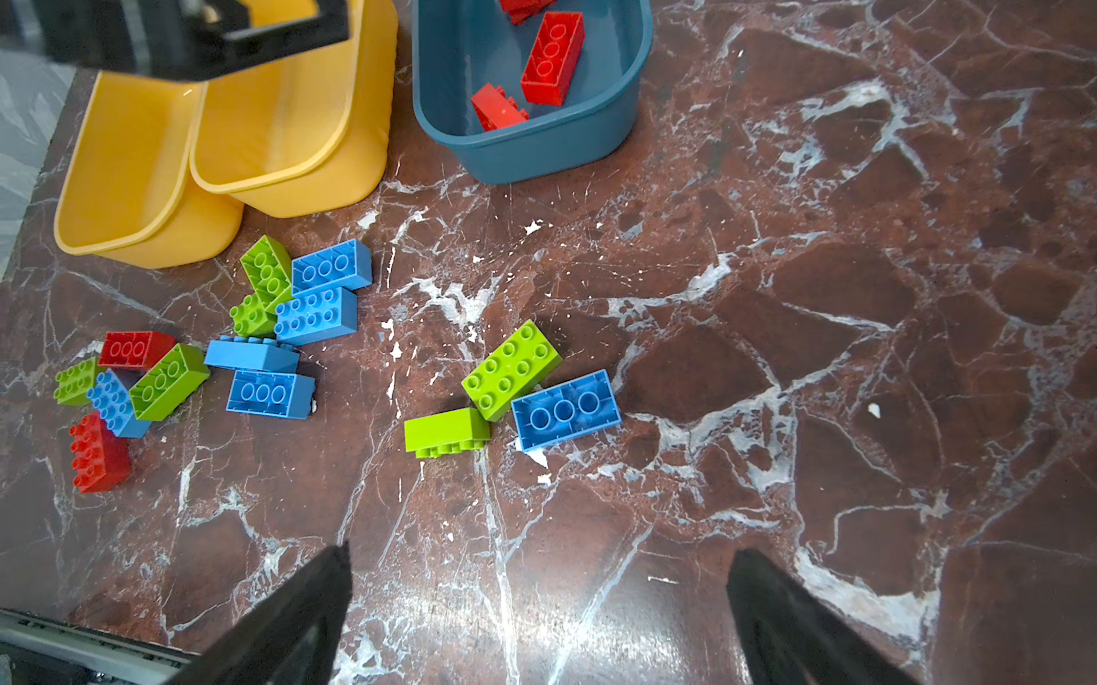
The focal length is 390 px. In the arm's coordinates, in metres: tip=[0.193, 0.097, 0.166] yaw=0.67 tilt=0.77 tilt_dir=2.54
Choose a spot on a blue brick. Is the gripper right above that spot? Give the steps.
Blue brick: at (573, 410)
Spot straight below the gripper: (601, 496)
Offset right in the image ≈ -0.014 m
Offset up in the image ≈ 0.049 m
Image right, in the arm's axes = (cos(yaw), sin(yaw)) = (cos(0.67), sin(0.67)) = (0.784, 0.621)
Image up, in the arm's axes = (-sin(yaw), cos(yaw)) = (-0.621, 0.784)
Move = offset right × image right + offset up × image up = -0.014 × (0.784, 0.621) + 0.049 × (-0.621, 0.784) = (-0.041, 0.030) m
New position = tip + move = (0.193, 0.097) + (-0.041, 0.030) = (0.152, 0.127) m
Distance to move = √((-0.041)² + 0.030²) = 0.051 m
Lined up (within 0.02 m)? 0.051 ≥ 0.02, so no
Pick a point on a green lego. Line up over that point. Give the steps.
Green lego: at (455, 431)
Spot straight below the gripper: (601, 496)
Offset right in the image ≈ -0.088 m
Offset up in the image ≈ 0.038 m
Image right, in the arm's axes = (cos(yaw), sin(yaw)) = (cos(0.67), sin(0.67)) = (0.784, 0.621)
Image up, in the arm's axes = (-sin(yaw), cos(yaw)) = (-0.621, 0.784)
Move = offset right × image right + offset up × image up = -0.088 × (0.784, 0.621) + 0.038 × (-0.621, 0.784) = (-0.093, -0.025) m
New position = tip + move = (0.193, 0.097) + (-0.093, -0.025) = (0.100, 0.072) m
Distance to move = √((-0.093)² + (-0.025)²) = 0.096 m
Already lined up (within 0.02 m)? 0.096 ≥ 0.02, so no
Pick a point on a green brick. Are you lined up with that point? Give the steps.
Green brick: at (523, 360)
Spot straight below the gripper: (601, 496)
Offset right in the image ≈ -0.046 m
Offset up in the image ≈ 0.081 m
Image right, in the arm's axes = (cos(yaw), sin(yaw)) = (cos(0.67), sin(0.67)) = (0.784, 0.621)
Image up, in the arm's axes = (-sin(yaw), cos(yaw)) = (-0.621, 0.784)
Move = offset right × image right + offset up × image up = -0.046 × (0.784, 0.621) + 0.081 × (-0.621, 0.784) = (-0.086, 0.035) m
New position = tip + move = (0.193, 0.097) + (-0.086, 0.035) = (0.107, 0.132) m
Distance to move = √((-0.086)² + 0.035²) = 0.093 m
Lined up (within 0.02 m)? 0.093 ≥ 0.02, so no
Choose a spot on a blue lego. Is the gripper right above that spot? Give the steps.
Blue lego: at (264, 393)
Spot straight below the gripper: (601, 496)
Offset right in the image ≈ -0.266 m
Offset up in the image ≈ 0.072 m
Image right, in the arm's axes = (cos(yaw), sin(yaw)) = (cos(0.67), sin(0.67)) = (0.784, 0.621)
Image up, in the arm's axes = (-sin(yaw), cos(yaw)) = (-0.621, 0.784)
Move = offset right × image right + offset up × image up = -0.266 × (0.784, 0.621) + 0.072 × (-0.621, 0.784) = (-0.253, -0.109) m
New position = tip + move = (0.193, 0.097) + (-0.253, -0.109) = (-0.060, -0.012) m
Distance to move = √((-0.253)² + (-0.109)²) = 0.275 m
Lined up (within 0.02 m)? 0.275 ≥ 0.02, so no
